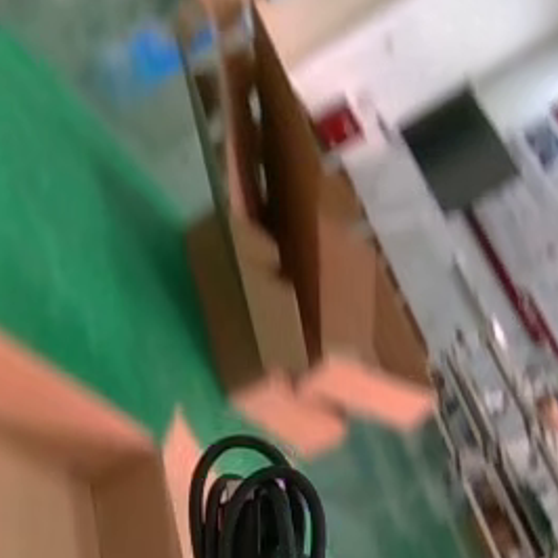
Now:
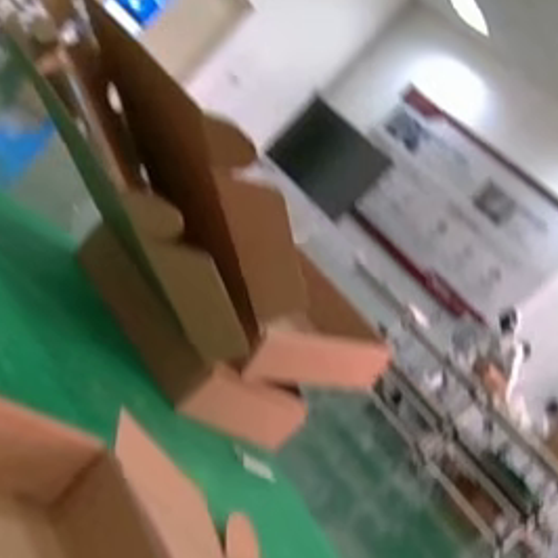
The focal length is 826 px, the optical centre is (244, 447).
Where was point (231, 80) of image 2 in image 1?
[386, 47]
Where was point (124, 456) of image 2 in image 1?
[169, 463]
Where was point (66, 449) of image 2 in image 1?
[124, 437]
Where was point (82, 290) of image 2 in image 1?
[179, 266]
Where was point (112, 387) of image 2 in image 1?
[176, 372]
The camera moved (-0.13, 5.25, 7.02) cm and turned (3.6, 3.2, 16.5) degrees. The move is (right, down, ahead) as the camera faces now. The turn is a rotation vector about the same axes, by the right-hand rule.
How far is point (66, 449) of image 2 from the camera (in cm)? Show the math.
In image 1: (124, 437)
Lens distortion: small
With the camera's turn undone = (124, 437) rotated by (-3.6, -3.2, -16.5) degrees = (86, 530)
Parallax in y = 530 - 449 = 81 px
Pixels from centre = 530 - 447 = 83 px
Depth = (focal length * move down - pixels from centre * move ahead) / parallax = (826 * 5.25 - 83 * 7.02) / 81 = (4336.5 - 582.66) / 81 = 3753.84 / 81 = 46.3 cm
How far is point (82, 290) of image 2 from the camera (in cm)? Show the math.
In image 1: (179, 266)
Lens distortion: small
With the camera's turn undone = (179, 266) rotated by (-3.6, -3.2, -16.5) degrees = (93, 350)
Parallax in y = 350 - 290 = 60 px
Pixels from centre = 350 - 447 = -97 px
Depth = (focal length * move down - pixels from centre * move ahead) / parallax = (826 * 5.25 - (-97) * 7.02) / 60 = (4336.5 - (-680.94)) / 60 = 5017.44 / 60 = 83.6 cm
